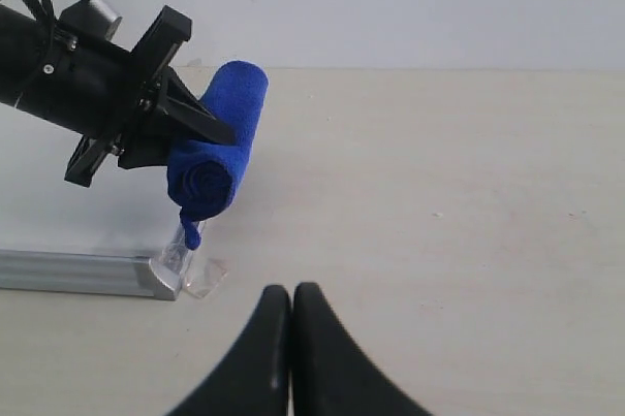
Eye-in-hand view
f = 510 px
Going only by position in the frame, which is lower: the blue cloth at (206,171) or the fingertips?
The fingertips

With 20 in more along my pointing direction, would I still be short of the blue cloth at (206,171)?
No

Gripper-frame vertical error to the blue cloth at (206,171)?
Down 1.4 in

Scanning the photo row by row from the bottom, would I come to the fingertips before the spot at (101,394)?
No

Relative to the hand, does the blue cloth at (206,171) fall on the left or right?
left

